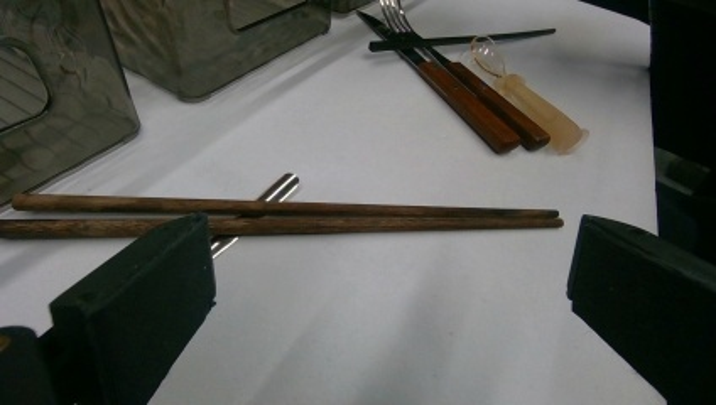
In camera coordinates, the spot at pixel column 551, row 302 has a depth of 6 inches.
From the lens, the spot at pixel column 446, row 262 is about 7 inches away.
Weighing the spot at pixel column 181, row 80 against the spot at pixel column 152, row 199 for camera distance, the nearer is the spot at pixel column 152, row 199.
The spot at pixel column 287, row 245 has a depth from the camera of 6 inches.
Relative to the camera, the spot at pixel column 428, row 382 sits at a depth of 5 inches.
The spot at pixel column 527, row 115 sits 10 inches from the camera.
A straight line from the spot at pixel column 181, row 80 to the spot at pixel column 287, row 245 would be 5 inches long.
